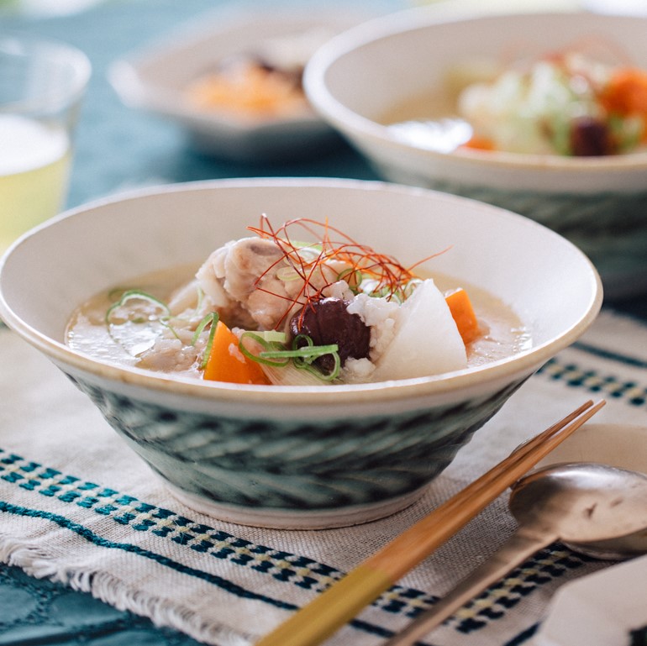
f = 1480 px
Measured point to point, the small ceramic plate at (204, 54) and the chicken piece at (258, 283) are forty-five centimetres apart.
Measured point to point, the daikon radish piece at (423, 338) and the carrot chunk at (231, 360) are six centimetres apart.
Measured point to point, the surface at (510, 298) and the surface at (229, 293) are ten centimetres apart.
